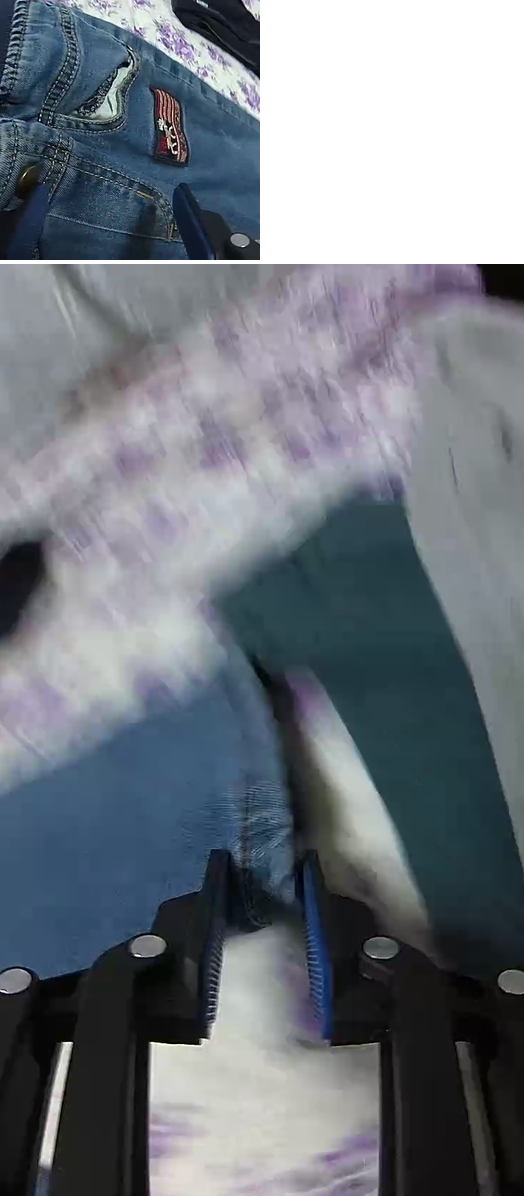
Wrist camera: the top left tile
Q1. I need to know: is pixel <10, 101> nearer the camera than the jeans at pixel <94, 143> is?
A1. Yes.

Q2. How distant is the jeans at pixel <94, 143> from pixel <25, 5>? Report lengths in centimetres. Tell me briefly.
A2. Between pixel <25, 5> and the jeans at pixel <94, 143>, the distance is 8.8 centimetres.

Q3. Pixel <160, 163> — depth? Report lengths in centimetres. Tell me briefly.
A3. From the viewpoint of this photo, pixel <160, 163> is 17.4 centimetres away.

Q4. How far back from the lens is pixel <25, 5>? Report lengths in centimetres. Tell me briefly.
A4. Pixel <25, 5> is at a depth of 12.6 centimetres.

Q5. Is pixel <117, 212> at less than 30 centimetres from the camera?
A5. Yes.

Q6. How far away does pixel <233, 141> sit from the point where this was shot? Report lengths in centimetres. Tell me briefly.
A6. Seen from the camera, pixel <233, 141> lies at a depth of 23.8 centimetres.

